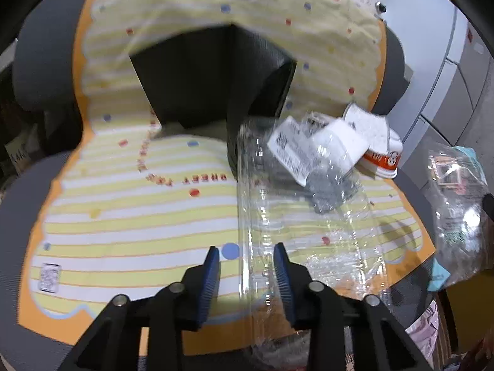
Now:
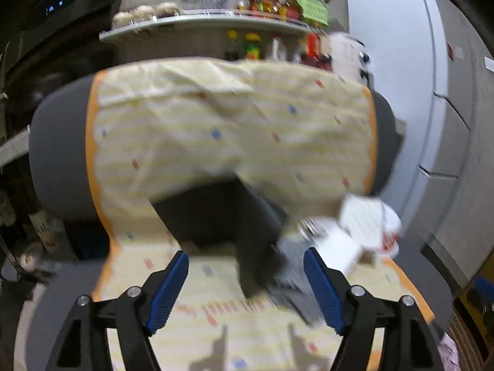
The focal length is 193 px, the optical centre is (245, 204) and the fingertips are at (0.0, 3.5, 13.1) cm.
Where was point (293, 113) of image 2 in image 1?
[307, 8]
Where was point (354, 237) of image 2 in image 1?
[360, 134]
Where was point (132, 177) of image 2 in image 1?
[124, 44]
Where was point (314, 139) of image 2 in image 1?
[325, 36]
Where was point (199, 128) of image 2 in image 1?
[207, 1]
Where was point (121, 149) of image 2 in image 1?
[117, 21]
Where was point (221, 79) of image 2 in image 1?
out of view
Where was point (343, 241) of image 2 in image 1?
[349, 133]
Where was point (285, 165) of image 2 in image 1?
[293, 51]
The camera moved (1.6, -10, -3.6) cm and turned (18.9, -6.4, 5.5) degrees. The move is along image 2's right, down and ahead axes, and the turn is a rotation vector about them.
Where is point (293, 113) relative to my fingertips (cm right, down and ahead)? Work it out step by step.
Same point in image 1: (307, 8)
Lens distortion: too large to triangulate
Depth by eye: about 29.2 cm
Right of the camera: about 8.1 cm
Down from the camera: about -15.3 cm
From the fingertips = (right, down, depth) - fingertips = (8.1, -15.3, 29.2) - (0.0, 3.5, 13.1) = (8.1, -18.8, 16.1) cm
Between the fingers? no
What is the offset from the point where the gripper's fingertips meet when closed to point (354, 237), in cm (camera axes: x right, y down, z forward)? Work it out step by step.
Same point in image 1: (360, 134)
Lens distortion: too large to triangulate
Depth by eye: about 30.5 cm
Right of the camera: about 19.7 cm
Down from the camera: about 6.1 cm
From the fingertips = (right, down, depth) - fingertips = (19.7, 6.1, 30.5) - (0.0, 3.5, 13.1) = (19.7, 2.6, 17.4) cm
Between the fingers? no
